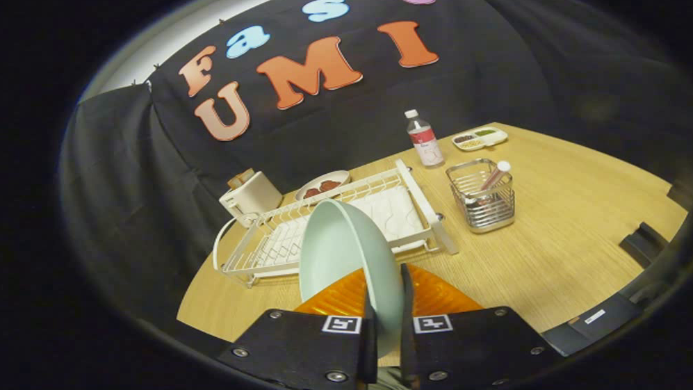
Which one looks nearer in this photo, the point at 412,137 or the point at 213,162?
the point at 412,137

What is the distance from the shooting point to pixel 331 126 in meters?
0.808

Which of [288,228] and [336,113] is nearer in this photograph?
[288,228]

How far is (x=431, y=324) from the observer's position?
0.211ft

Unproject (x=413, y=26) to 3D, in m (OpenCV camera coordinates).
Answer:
(0.206, -0.680, 0.559)

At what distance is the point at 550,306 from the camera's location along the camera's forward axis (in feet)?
0.428

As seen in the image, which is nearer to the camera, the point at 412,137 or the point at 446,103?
the point at 412,137

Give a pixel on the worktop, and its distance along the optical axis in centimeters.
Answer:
(556, 255), 17.5 centimeters

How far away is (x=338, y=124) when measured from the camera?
31.48 inches

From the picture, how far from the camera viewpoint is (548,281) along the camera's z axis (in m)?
0.158

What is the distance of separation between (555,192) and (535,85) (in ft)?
2.275

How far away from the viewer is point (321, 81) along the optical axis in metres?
0.721

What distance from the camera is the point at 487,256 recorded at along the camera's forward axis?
0.791ft

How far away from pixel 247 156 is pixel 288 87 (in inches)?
15.00

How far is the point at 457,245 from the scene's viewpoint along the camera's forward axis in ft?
0.941

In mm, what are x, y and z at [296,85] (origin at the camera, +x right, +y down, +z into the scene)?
(-200, -460, 740)

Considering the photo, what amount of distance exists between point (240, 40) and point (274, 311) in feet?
3.444

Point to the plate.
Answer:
[347, 255]

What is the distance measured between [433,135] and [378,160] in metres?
0.341
